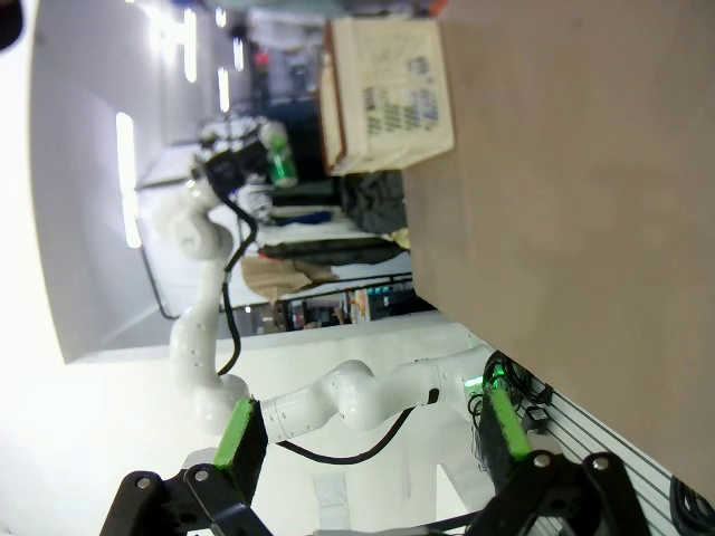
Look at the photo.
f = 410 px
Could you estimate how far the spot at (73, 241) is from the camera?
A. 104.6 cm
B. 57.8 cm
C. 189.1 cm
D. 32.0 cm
C.
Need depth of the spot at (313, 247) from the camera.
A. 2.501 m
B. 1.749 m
B.
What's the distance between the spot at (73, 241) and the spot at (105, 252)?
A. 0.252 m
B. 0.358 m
B.
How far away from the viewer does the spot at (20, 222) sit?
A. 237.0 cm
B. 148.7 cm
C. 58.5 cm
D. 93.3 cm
B.
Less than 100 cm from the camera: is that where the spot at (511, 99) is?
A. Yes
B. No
A.
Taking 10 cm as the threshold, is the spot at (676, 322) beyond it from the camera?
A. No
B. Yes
B.
